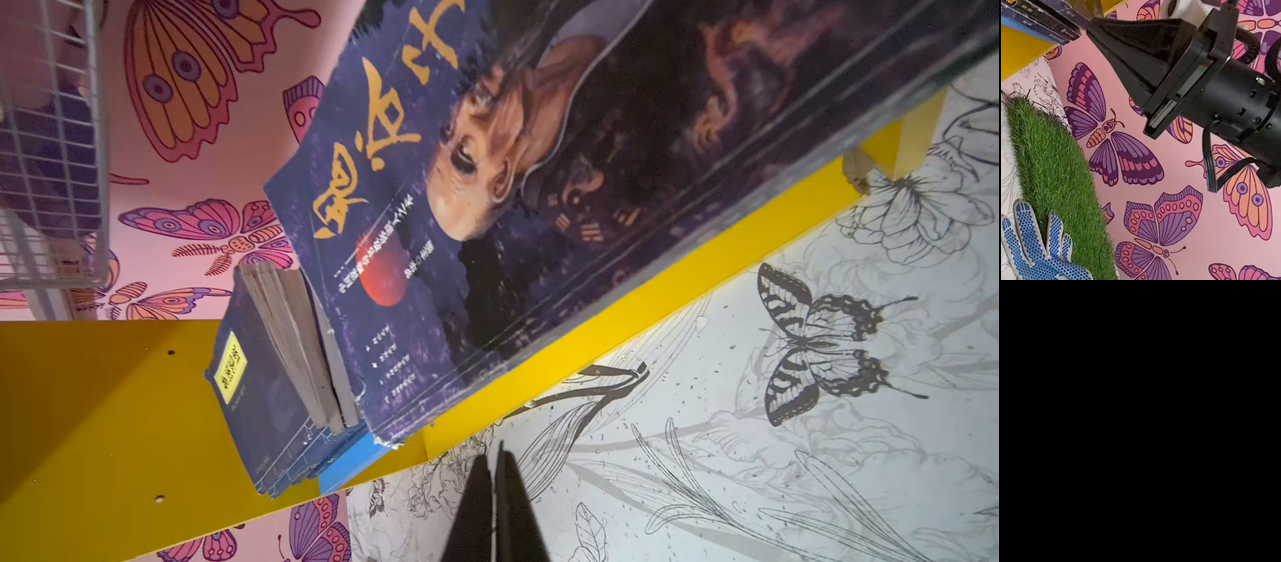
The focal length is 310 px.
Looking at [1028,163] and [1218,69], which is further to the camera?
[1028,163]

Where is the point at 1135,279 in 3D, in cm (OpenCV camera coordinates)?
(-1.8, 31.0, 75.6)

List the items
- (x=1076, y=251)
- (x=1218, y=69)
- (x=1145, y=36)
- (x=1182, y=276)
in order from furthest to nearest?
(x=1182, y=276)
(x=1076, y=251)
(x=1145, y=36)
(x=1218, y=69)

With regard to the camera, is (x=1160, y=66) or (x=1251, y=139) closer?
(x=1160, y=66)

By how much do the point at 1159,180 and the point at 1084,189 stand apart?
202 mm

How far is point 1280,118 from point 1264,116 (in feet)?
0.033

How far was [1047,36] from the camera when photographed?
35.9cm

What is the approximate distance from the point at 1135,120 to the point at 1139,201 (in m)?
0.177

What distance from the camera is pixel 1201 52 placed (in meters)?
0.248

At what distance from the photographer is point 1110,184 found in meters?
0.768

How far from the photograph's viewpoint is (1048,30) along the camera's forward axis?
34.4 centimetres

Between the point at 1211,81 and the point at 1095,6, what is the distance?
0.166 meters

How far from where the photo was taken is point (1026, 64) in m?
0.439

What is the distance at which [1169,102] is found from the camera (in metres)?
0.283

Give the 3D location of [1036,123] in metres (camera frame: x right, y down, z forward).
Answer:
(-0.174, -0.026, 0.504)

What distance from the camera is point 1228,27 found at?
0.263 meters

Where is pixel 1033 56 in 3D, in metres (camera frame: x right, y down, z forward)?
(-0.153, -0.113, 0.432)

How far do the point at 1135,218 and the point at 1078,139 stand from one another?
22.7 centimetres

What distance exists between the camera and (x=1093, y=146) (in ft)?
2.547

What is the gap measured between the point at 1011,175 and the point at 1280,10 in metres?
0.584

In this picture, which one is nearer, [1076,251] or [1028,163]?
[1028,163]

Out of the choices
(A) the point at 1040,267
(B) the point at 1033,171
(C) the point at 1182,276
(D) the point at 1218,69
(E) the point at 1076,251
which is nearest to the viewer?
(D) the point at 1218,69

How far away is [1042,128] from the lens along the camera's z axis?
521mm
